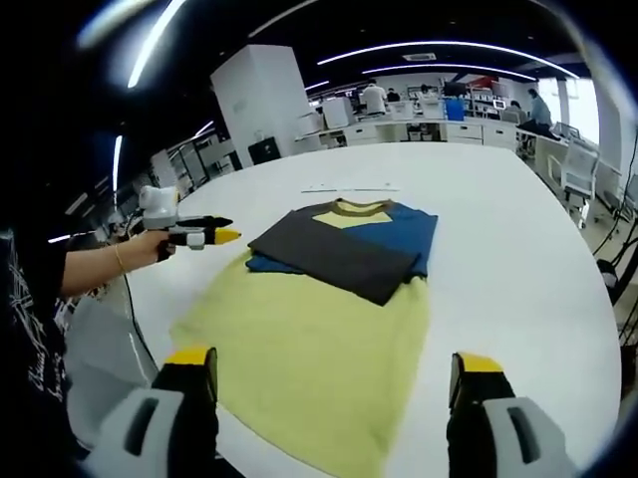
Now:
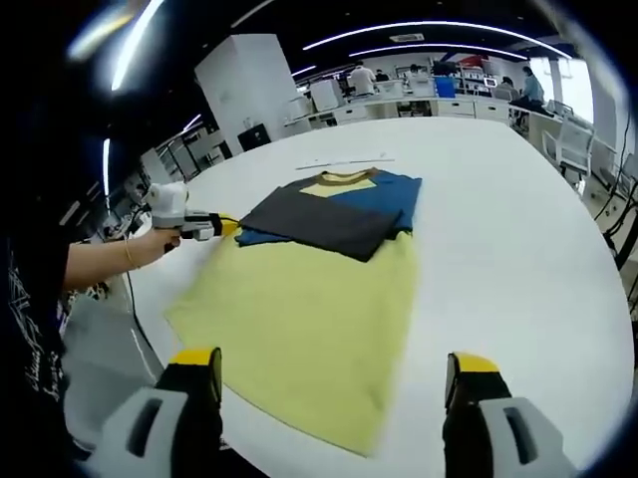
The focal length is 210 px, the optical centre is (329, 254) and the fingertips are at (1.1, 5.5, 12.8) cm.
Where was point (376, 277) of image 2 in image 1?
[389, 322]
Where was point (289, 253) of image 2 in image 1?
[301, 286]
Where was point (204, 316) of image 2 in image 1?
[208, 338]
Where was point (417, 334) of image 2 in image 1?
[420, 378]
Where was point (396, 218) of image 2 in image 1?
[413, 261]
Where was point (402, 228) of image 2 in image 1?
[418, 273]
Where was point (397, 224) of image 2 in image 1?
[414, 268]
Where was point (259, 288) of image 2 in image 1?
[267, 318]
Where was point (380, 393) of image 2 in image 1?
[384, 437]
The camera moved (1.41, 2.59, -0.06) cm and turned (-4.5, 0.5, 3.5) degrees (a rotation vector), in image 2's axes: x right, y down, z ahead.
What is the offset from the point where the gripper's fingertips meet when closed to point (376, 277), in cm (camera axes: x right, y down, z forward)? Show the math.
In image 1: (389, 322)
Lens distortion: too large to triangulate
Depth by eye ≈ 22.1 cm
Right of the camera = (x − centre x) × depth ÷ focal length = (376 − 329) × 22.1 ÷ 210 = 4.9 cm
Down from the camera = (y − centre y) × depth ÷ focal length = (277 − 254) × 22.1 ÷ 210 = 2.4 cm
Offset = (right, down, depth) − fingertips = (4.9, 2.4, 22.1) − (1.1, 5.5, 12.8) = (3.8, -3.1, 9.3) cm
Between the fingers? no
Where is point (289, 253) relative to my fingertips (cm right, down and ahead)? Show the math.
In image 1: (301, 286)
Lens distortion: small
With the camera's turn undone = (301, 286) rotated by (4.5, -0.5, -3.5) degrees = (301, 271)
Disparity in y = 271 − 253 = 18 px
Pixels from centre = 271 − 254 = 17 px
Depth = (focal length × move down − pixels from centre × move ahead) ÷ disparity = (210 × 2.59 − 17 × (-0.06)) ÷ 18 = (543.9 − (-1.02)) ÷ 18 = 544.92 ÷ 18 = 30.3 cm
Right of the camera = (x − centre x) × depth ÷ focal length = (289 − 329) × 30.3 ÷ 210 = -5.8 cm
Down from the camera = (y − centre y) × depth ÷ focal length = (253 − 254) × 30.3 ÷ 210 = -0.1 cm
Offset = (right, down, depth) − fingertips = (-5.8, -0.1, 30.3) − (1.1, 5.5, 12.8) = (-6.9, -5.6, 17.5) cm
Between the fingers? no
